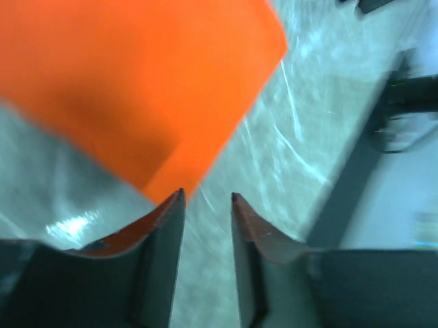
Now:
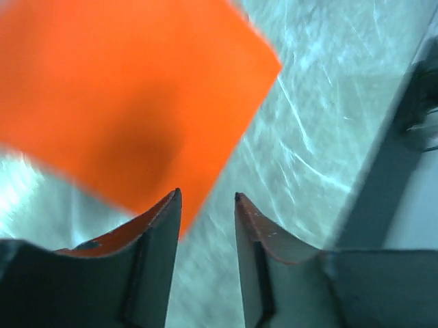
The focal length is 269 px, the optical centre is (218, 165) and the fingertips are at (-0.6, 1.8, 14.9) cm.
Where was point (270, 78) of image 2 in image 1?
[277, 58]
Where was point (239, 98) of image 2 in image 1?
[249, 73]
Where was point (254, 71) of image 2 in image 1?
[265, 47]
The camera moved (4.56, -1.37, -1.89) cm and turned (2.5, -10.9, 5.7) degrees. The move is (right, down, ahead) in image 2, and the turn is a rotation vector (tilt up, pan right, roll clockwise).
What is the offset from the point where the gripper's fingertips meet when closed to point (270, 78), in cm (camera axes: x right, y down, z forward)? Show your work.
Match in image 1: (277, 58)
Lens distortion: small
Corrected for the turn = (277, 58) rotated by (-2.5, 10.9, -5.7) degrees = (321, 57)
Shift in x = 321 - 270 = 51 px
Pixels from centre = 321 - 218 = 103 px
Depth = (focal length * move right - pixels from centre * move ahead) / shift = (269 * 4.56 - 103 * (-1.89)) / 51 = (1226.64 - (-194.67)) / 51 = 1421.31 / 51 = 27.9 cm
Right of the camera = (x - centre x) * depth / focal length = (270 - 218) * 27.9 / 269 = 5.4 cm
Down from the camera = (y - centre y) * depth / focal length = (78 - 165) * 27.9 / 269 = -9.0 cm
From the fingertips = (right, down, depth) - fingertips = (5.4, -9.0, 27.9) - (-0.6, 1.8, 14.9) = (6.0, -10.8, 13.0) cm
If I closed now, would that point be between the fingertips? no
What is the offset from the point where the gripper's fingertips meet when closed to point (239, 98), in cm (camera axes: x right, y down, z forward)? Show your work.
Match in image 1: (249, 73)
Lens distortion: small
Corrected for the turn = (249, 73) rotated by (-2.5, 10.9, -5.7) degrees = (293, 77)
Shift in x = 293 - 239 = 54 px
Pixels from centre = 293 - 218 = 75 px
Depth = (focal length * move right - pixels from centre * move ahead) / shift = (269 * 4.56 - 75 * (-1.89)) / 54 = (1226.64 - (-141.75)) / 54 = 1368.39 / 54 = 25.3 cm
Right of the camera = (x - centre x) * depth / focal length = (239 - 218) * 25.3 / 269 = 2.0 cm
Down from the camera = (y - centre y) * depth / focal length = (98 - 165) * 25.3 / 269 = -6.3 cm
From the fingertips = (right, down, depth) - fingertips = (2.0, -6.3, 25.3) - (-0.6, 1.8, 14.9) = (2.6, -8.1, 10.4) cm
If I closed now, would that point be between the fingertips? no
